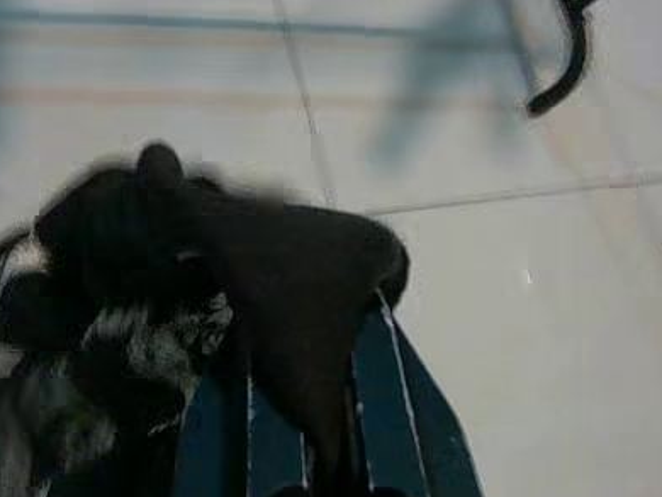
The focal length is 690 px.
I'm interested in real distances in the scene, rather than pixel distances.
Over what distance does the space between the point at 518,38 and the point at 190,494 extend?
47.34 inches

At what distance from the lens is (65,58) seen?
0.818m

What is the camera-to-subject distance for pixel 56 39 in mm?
820

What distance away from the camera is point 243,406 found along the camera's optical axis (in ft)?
0.252

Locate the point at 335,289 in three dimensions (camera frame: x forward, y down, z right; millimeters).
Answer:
(90, 5, 0)

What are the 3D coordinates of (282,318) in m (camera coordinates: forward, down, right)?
(0.084, 0.008, -0.006)

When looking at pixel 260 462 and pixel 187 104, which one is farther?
pixel 187 104

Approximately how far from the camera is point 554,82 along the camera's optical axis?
3.829 ft

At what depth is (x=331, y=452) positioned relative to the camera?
76 mm

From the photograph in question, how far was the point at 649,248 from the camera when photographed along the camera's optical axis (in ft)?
3.736

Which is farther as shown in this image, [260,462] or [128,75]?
[128,75]

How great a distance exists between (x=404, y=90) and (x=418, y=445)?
98.6 centimetres

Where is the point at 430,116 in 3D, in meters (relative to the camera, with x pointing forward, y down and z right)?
(1.027, -0.198, 0.146)

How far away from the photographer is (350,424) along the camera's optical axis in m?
0.078

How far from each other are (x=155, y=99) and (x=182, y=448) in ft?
2.730

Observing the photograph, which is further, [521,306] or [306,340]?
[521,306]

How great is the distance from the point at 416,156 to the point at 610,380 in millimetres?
408

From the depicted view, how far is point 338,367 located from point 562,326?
0.981 m

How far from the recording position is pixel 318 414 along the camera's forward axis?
0.078 metres

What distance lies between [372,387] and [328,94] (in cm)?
91.3

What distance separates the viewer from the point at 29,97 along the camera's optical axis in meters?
0.790
